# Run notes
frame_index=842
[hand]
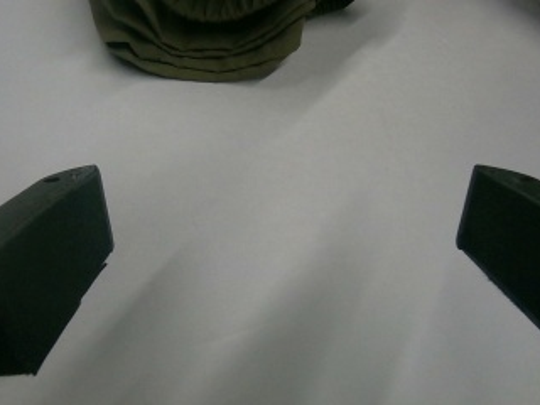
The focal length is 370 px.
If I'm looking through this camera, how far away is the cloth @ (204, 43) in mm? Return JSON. {"answer_mm": 173}
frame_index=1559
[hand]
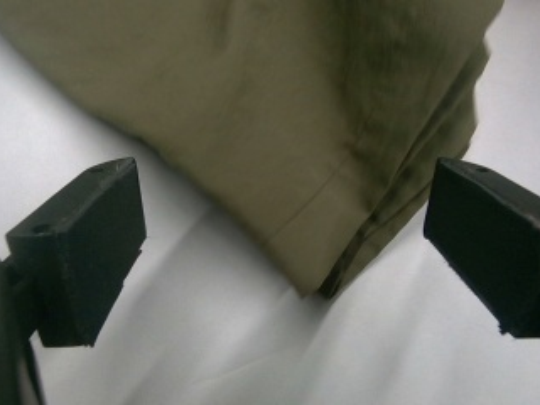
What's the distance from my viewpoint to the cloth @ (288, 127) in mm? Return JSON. {"answer_mm": 135}
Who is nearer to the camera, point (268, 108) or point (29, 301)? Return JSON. {"answer": "point (29, 301)"}
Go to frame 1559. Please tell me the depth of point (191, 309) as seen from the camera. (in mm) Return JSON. {"answer_mm": 108}
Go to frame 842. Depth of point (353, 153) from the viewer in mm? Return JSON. {"answer_mm": 171}
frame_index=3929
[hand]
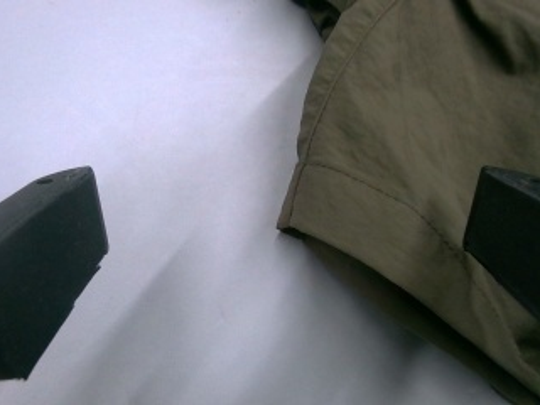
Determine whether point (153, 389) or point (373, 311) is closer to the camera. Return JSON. {"answer": "point (153, 389)"}
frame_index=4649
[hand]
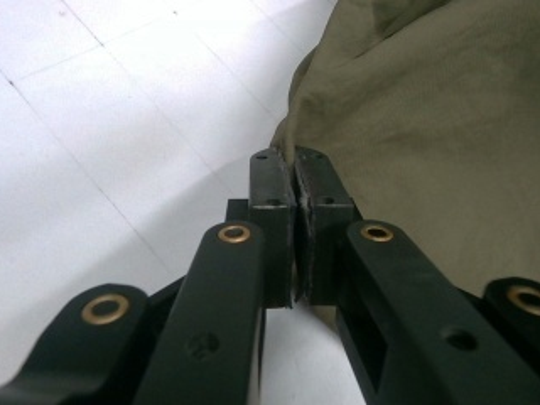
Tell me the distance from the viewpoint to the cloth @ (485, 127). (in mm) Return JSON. {"answer_mm": 142}
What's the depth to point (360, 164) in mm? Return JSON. {"answer_mm": 126}
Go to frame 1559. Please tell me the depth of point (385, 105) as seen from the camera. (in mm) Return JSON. {"answer_mm": 136}
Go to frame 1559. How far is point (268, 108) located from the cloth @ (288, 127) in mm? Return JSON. {"answer_mm": 11}
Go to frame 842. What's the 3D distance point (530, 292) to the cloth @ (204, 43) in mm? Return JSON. {"answer_mm": 161}
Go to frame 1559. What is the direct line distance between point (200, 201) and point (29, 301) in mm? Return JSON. {"answer_mm": 67}
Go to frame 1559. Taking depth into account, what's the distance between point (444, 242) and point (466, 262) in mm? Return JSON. {"answer_mm": 8}
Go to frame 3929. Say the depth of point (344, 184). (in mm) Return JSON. {"answer_mm": 102}
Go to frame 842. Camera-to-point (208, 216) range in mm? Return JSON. {"answer_mm": 132}
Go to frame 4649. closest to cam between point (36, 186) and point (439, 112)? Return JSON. {"answer": "point (36, 186)"}
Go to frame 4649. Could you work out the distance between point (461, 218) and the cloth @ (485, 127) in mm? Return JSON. {"answer_mm": 40}
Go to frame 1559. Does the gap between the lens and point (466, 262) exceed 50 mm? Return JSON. {"answer": true}
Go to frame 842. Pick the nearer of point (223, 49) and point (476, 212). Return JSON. {"answer": "point (476, 212)"}
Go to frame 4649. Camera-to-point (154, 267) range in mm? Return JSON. {"answer_mm": 103}
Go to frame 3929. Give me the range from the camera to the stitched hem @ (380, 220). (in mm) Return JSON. {"answer_mm": 100}
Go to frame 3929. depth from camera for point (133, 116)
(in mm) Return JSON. {"answer_mm": 142}
